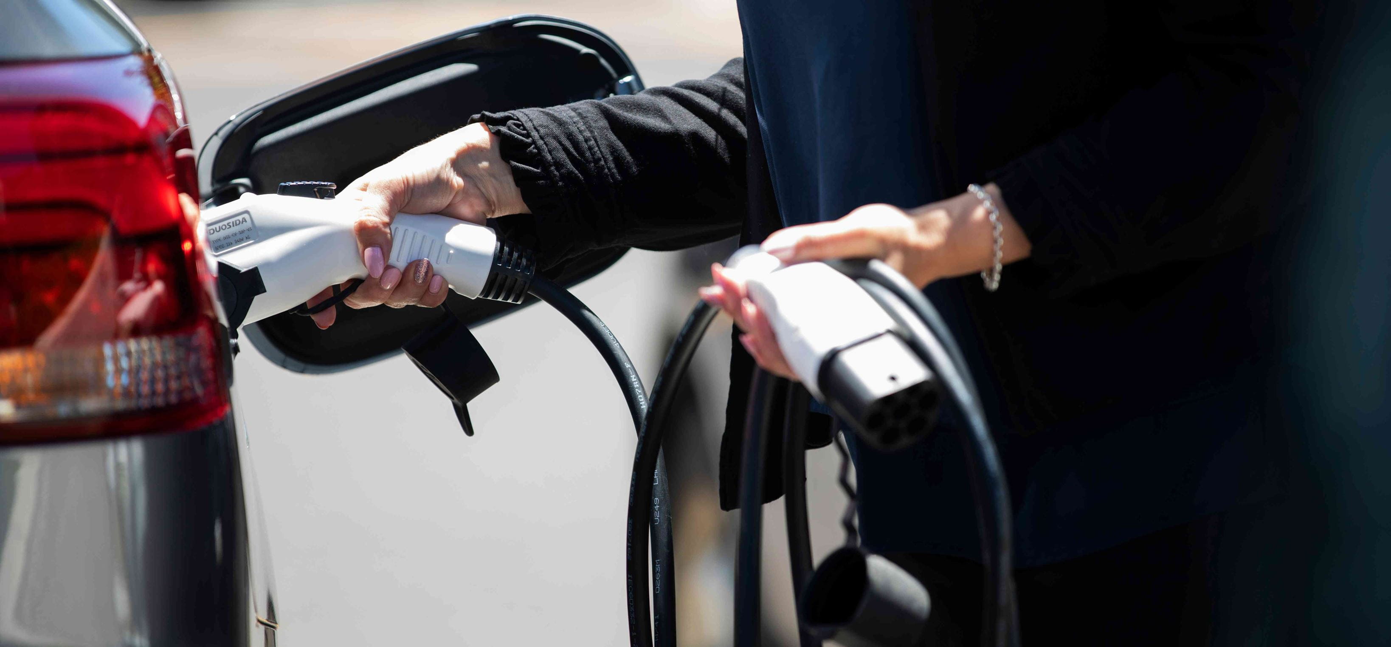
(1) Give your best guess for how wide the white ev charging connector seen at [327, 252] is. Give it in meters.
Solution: 0.060 m
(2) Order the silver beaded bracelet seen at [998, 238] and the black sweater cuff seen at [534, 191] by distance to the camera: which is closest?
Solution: the silver beaded bracelet
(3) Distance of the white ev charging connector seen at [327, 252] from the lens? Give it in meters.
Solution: 1.171 m
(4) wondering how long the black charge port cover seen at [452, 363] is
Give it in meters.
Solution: 0.076 m
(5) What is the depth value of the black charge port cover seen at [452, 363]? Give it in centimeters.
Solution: 124.5 cm
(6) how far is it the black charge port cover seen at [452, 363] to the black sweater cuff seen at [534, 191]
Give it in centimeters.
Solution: 12.7 cm
